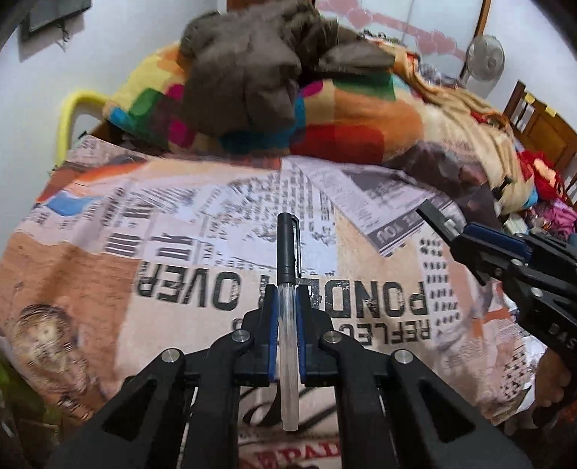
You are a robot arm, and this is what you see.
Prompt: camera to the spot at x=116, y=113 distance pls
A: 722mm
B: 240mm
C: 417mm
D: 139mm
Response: C

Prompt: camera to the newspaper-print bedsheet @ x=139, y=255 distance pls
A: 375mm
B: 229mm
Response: B

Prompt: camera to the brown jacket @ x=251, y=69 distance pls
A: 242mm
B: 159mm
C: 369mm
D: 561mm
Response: A

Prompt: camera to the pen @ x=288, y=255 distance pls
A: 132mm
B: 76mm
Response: A

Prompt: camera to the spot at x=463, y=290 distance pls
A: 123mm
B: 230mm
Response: B

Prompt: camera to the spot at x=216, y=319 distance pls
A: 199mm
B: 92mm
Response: A

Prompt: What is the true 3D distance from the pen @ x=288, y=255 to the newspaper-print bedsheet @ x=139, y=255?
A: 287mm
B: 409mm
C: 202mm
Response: C

